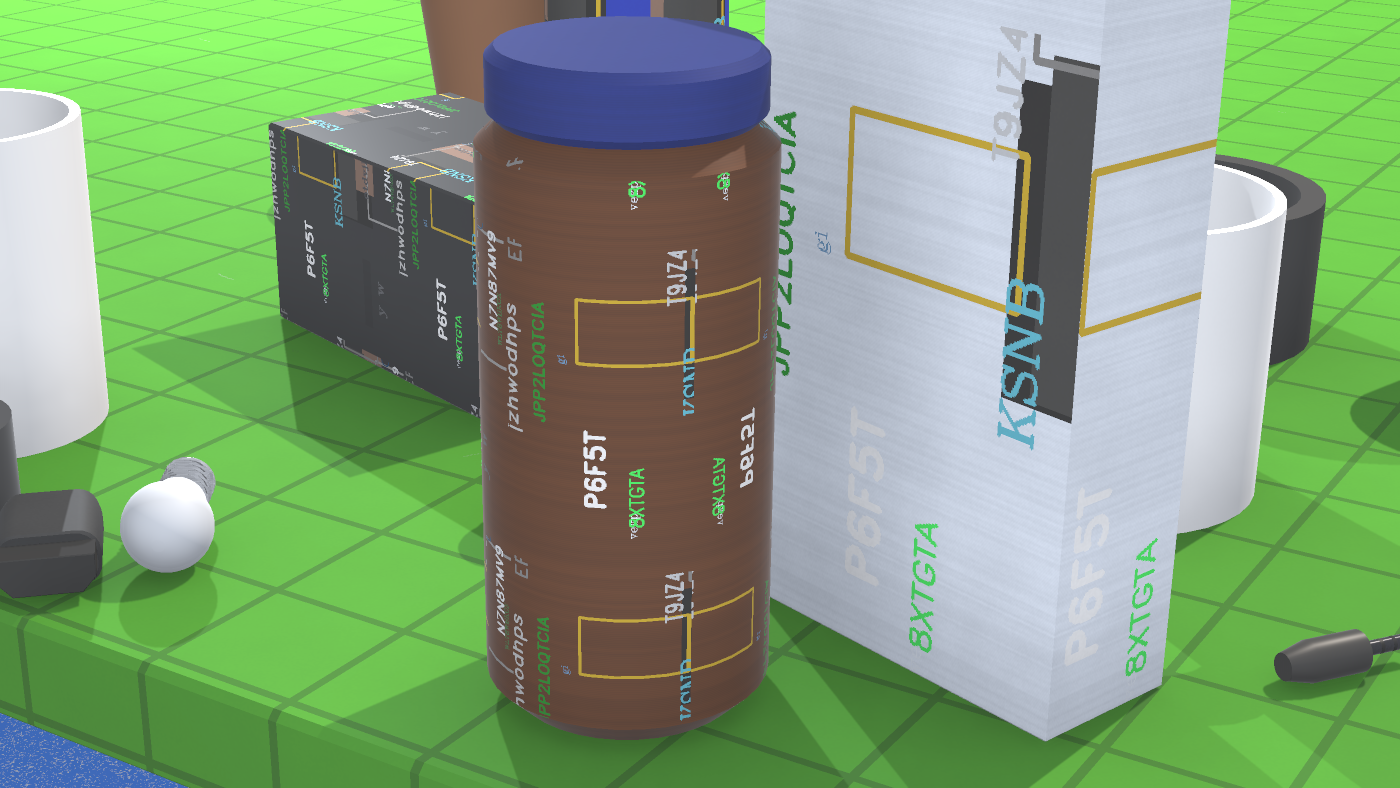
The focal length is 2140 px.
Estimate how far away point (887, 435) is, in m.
0.479
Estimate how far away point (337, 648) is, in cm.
50.0
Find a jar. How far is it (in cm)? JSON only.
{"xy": [627, 369], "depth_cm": 42.5}
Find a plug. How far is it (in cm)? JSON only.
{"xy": [1331, 656], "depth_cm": 48.5}
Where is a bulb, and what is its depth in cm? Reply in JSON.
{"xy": [171, 518], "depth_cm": 52.3}
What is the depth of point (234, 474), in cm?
59.3
